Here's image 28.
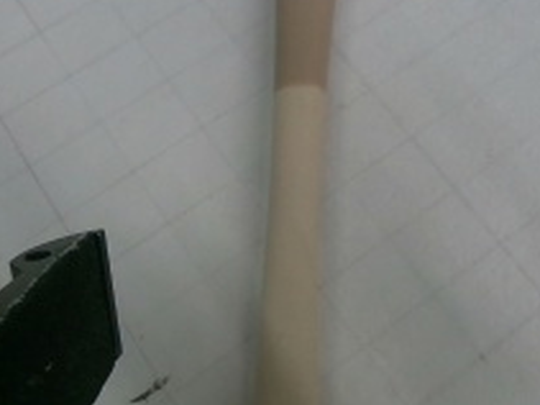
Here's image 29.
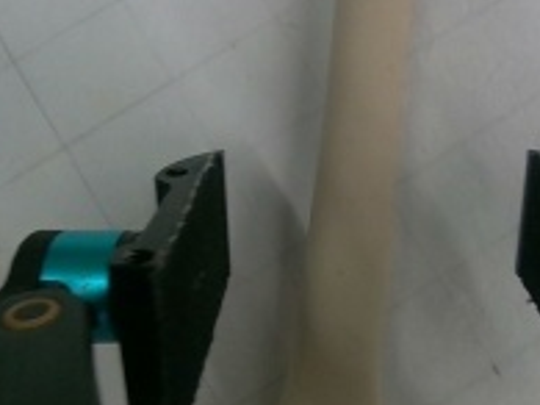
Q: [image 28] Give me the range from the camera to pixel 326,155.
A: About 16.1 centimetres from the camera.
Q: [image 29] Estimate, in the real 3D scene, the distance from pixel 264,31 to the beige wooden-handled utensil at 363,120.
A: Around 2.6 centimetres, point to point.
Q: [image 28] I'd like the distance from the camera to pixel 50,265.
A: 8.3 centimetres or so.
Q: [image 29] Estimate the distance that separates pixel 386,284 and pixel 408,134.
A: roughly 2.9 centimetres
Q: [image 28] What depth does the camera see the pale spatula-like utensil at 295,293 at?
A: 14.9 centimetres from the camera.
